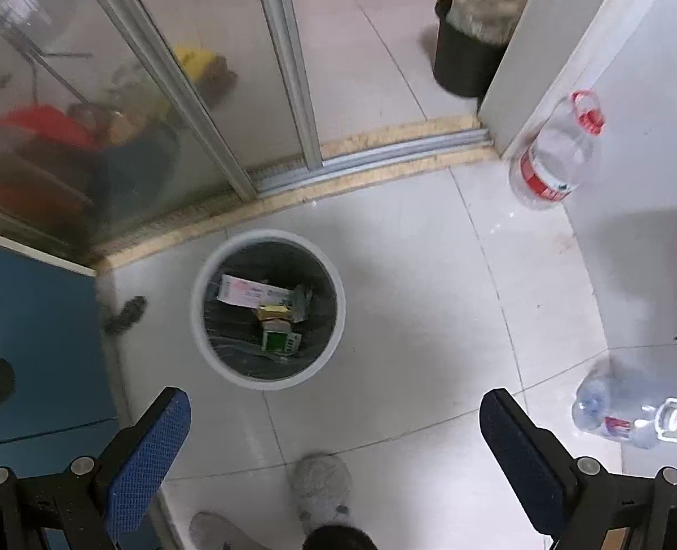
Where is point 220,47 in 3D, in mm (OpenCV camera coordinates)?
(-177, -355, 437)

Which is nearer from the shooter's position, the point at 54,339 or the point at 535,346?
the point at 54,339

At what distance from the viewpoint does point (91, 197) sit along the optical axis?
2.085 ft

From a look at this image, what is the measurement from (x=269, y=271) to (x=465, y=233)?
1.593 feet

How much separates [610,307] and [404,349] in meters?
0.58

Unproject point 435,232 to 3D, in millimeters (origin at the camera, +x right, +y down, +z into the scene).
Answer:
(237, -106, 837)

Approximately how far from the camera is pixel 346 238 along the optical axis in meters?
0.84

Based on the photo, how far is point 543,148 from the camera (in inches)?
27.04

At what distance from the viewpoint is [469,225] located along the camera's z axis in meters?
0.84

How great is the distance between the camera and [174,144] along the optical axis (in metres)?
0.59

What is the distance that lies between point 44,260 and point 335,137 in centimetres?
78.5

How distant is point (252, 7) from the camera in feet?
1.26

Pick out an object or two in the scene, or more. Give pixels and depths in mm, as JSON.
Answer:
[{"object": "blue mat", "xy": [33, 336], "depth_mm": 471}, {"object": "white bin", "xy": [268, 382], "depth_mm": 519}]

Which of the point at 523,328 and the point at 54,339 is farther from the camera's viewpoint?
the point at 523,328

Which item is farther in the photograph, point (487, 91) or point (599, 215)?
point (487, 91)

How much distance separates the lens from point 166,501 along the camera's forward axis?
70.9cm

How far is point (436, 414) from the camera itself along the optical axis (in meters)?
0.75

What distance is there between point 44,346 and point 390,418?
0.77 meters
